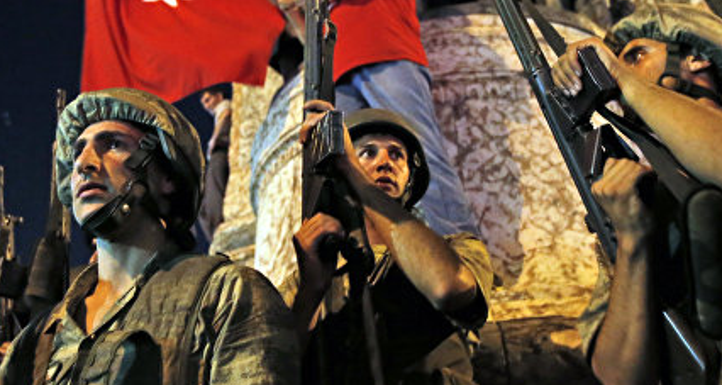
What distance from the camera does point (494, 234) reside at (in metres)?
4.43

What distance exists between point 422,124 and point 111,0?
3.08 m

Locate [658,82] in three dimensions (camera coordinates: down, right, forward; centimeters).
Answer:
(-26, 71, 225)

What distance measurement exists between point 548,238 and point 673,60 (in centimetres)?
215

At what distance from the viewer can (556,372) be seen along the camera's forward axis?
3280 mm

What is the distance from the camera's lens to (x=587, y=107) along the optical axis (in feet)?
6.82

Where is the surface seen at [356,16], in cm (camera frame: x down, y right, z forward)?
(-89, -2, 474)

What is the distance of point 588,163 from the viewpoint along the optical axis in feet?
6.86

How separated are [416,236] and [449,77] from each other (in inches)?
110

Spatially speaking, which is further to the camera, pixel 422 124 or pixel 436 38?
pixel 436 38

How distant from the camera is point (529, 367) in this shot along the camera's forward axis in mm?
3300

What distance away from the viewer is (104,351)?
2055 mm

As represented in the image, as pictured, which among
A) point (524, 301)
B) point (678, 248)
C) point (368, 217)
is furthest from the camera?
point (524, 301)

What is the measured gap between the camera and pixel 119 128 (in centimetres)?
254

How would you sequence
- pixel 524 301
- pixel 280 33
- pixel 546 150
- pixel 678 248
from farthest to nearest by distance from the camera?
pixel 280 33, pixel 546 150, pixel 524 301, pixel 678 248

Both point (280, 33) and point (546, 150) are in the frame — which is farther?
point (280, 33)

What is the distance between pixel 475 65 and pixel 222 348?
336cm

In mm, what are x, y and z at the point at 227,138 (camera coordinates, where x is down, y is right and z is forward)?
(-468, -1148, 8129)

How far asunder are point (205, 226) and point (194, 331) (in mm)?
5796

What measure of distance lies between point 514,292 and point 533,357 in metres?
0.70

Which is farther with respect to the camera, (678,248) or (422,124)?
(422,124)

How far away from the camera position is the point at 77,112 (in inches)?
102

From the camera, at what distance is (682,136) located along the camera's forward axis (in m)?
1.83
